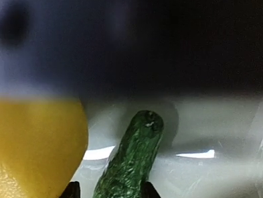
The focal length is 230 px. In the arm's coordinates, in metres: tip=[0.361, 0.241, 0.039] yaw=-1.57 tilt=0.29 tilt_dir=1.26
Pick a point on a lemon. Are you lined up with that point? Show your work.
Lemon: at (1, 153)
Spot straight below the gripper: (110, 189)
Gap right in the image ≈ -0.032 m
Gap up in the image ≈ 0.031 m
Image right, in the arm's axes = (cos(yaw), sin(yaw)) = (cos(-1.57), sin(-1.57)) = (0.001, -1.000)
Image up, in the arm's axes = (-sin(yaw), cos(yaw)) = (1.000, 0.001)
Move = gap right × image right + gap up × image up = -0.032 × (0.001, -1.000) + 0.031 × (1.000, 0.001) = (0.031, 0.032) m
New position = tip + move = (0.361, 0.241) + (0.031, 0.032) = (0.392, 0.273) m
Distance to move = √(0.031² + 0.032²) = 0.045 m
Lined up (within 0.02 m)? 0.045 ≥ 0.02, so no
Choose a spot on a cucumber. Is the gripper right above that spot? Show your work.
Cucumber: at (122, 174)
Spot straight below the gripper: (110, 189)
Gap right in the image ≈ 0.005 m
Gap up in the image ≈ 0.010 m
Image right, in the arm's axes = (cos(yaw), sin(yaw)) = (cos(-1.57), sin(-1.57)) = (0.001, -1.000)
Image up, in the arm's axes = (-sin(yaw), cos(yaw)) = (1.000, 0.001)
Move = gap right × image right + gap up × image up = 0.005 × (0.001, -1.000) + 0.010 × (1.000, 0.001) = (0.010, -0.005) m
New position = tip + move = (0.361, 0.241) + (0.010, -0.005) = (0.371, 0.236) m
Distance to move = √(0.010² + (-0.005)²) = 0.011 m
Lined up (within 0.02 m)? 0.011 < 0.02, so yes
